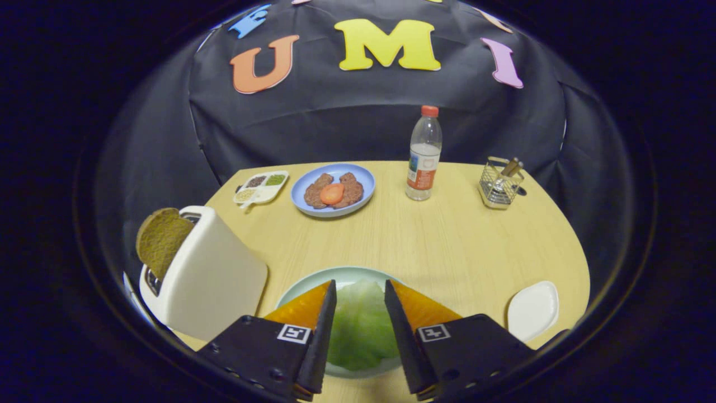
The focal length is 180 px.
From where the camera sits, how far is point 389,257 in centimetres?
30.0

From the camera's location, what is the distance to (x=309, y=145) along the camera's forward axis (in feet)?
2.147

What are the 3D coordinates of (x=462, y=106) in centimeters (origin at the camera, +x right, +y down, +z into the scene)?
(37.2, -42.6, 49.9)

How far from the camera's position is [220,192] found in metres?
0.516

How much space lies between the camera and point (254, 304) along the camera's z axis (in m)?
0.197

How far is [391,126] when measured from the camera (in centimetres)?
59.9

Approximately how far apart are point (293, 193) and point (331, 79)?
481mm

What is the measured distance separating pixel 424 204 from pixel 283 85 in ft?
2.199

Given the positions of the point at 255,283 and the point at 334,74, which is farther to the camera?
the point at 334,74

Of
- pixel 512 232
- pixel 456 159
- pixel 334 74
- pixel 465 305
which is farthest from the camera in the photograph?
pixel 456 159

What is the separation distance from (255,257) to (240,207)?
24.7 centimetres

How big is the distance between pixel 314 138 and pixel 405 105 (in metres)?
0.372

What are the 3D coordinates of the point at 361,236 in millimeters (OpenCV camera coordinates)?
(-3, 70, 343)

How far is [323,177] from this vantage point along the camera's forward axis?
0.482 meters

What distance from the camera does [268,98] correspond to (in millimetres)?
496

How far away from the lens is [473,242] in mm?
302

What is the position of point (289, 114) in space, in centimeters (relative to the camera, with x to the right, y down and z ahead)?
(-28.0, -39.2, 55.7)

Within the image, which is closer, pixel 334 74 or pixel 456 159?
pixel 334 74

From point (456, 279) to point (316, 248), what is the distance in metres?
0.259

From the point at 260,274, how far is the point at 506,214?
54.9 centimetres

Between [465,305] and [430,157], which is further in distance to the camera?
[430,157]

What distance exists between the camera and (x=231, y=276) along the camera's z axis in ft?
0.555

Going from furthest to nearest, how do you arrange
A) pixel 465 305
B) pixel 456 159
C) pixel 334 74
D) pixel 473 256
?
pixel 456 159, pixel 334 74, pixel 473 256, pixel 465 305
